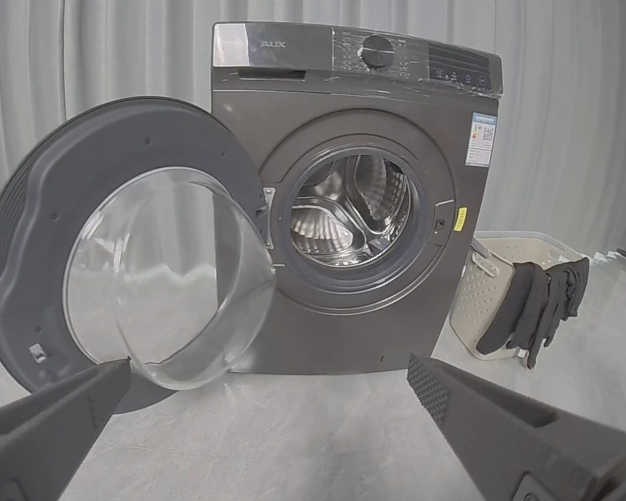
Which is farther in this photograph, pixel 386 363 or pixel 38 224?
pixel 386 363

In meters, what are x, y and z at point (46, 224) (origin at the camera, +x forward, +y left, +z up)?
(0.207, 0.244, 0.017)

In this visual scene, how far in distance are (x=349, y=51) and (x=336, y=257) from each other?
1.660 feet

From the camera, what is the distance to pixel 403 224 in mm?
701

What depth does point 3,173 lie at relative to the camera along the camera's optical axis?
2.633 ft

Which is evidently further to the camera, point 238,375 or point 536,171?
point 536,171

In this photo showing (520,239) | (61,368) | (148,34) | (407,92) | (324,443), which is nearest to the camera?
(61,368)

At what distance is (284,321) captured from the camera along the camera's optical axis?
700mm

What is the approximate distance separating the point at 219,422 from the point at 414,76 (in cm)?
84.9

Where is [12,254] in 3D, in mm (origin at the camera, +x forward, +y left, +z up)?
(193, 275, -13)

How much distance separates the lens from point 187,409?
66.1 cm

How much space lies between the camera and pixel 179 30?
0.769 m

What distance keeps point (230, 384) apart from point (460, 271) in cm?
65.0

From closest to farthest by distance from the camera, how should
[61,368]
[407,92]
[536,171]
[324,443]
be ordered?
[61,368] < [407,92] < [324,443] < [536,171]

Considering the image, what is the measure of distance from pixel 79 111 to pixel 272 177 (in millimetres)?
866

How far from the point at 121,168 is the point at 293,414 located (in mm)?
681

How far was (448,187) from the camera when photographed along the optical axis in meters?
0.610

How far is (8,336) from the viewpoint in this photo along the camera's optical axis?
0.643 ft

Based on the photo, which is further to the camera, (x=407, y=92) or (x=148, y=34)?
(x=148, y=34)

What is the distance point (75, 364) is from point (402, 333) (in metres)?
0.713

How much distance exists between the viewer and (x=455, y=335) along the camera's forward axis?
40.03 inches

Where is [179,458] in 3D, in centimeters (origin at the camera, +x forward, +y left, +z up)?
(54.4, 26.9, -46.5)

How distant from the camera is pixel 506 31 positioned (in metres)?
0.960
